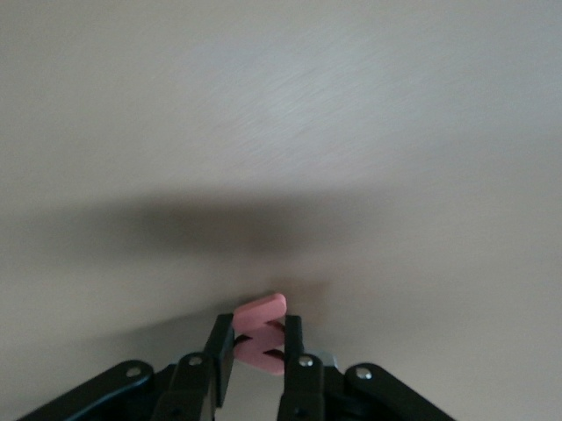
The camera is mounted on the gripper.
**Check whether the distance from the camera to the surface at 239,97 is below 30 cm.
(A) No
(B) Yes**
B

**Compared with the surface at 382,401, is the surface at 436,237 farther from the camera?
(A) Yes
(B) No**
A

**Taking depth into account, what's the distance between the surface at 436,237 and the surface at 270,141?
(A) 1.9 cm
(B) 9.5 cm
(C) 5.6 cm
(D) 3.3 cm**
B

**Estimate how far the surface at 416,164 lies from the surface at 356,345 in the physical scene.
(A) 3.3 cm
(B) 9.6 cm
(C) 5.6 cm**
B

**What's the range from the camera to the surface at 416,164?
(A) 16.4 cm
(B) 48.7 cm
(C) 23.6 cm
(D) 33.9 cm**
A

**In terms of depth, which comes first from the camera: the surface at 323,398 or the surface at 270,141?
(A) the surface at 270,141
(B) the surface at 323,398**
B

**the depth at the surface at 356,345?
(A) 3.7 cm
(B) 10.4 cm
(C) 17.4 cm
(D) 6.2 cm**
C

